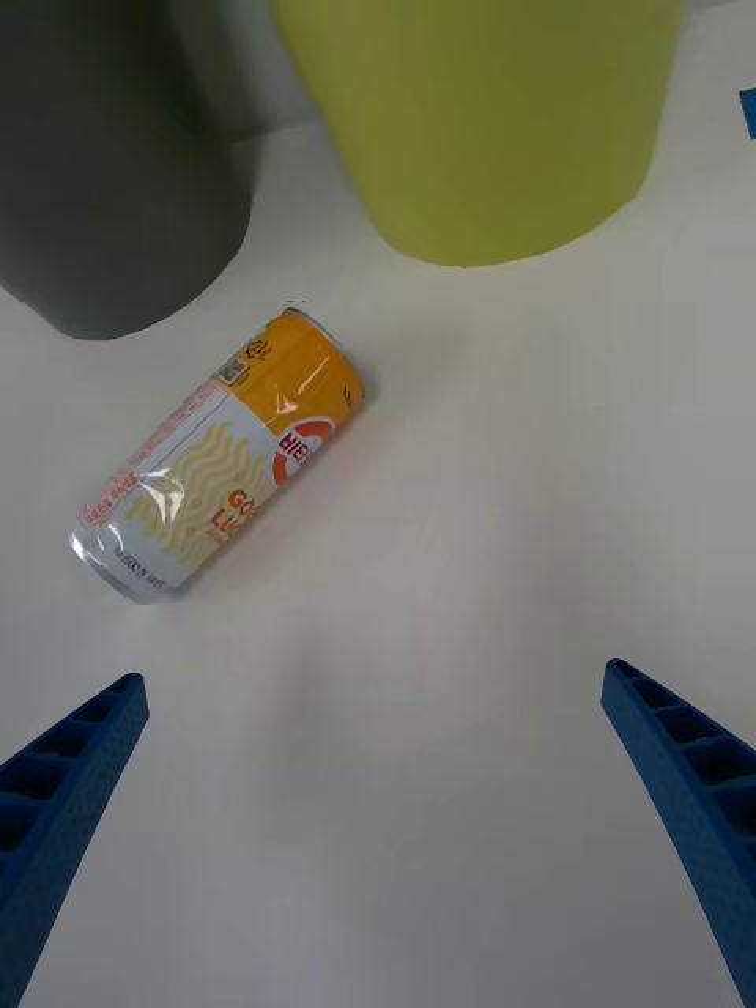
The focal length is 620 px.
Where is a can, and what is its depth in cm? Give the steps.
Location: (263, 415)
Opposite edges: (103, 573), (335, 342)
Span in pixels = sqrt((335 - 103)^2 + (573 - 342)^2) = 327 px
Real span: about 12.9 cm
Depth = focal length * real span / span in pixels = 620 * 12.9 / 327 = 24.5 cm
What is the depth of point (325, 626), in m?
0.247
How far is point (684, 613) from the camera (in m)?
0.210
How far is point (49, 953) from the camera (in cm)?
22.1
